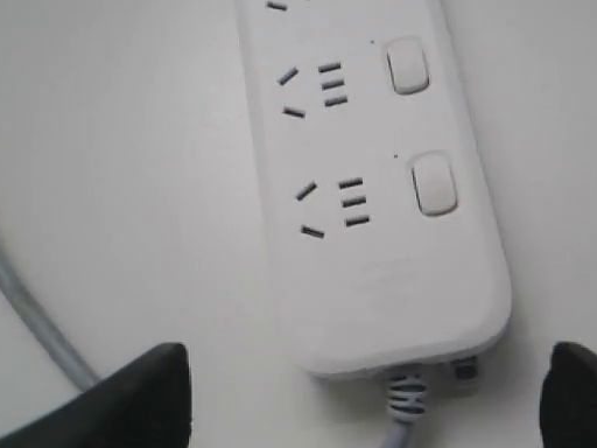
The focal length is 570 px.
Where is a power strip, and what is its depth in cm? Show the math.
Location: (391, 271)
Opposite edges: (261, 193), (479, 158)
Span in the image = √((479 - 261)² + (193 - 158)²) = 221 px
True span ≈ 6.8 cm
Depth = focal length × true span / span in the image = 570 × 6.8 / 221 = 17.5 cm
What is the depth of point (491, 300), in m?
0.160
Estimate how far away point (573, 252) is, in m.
0.200
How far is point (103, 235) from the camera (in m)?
0.237
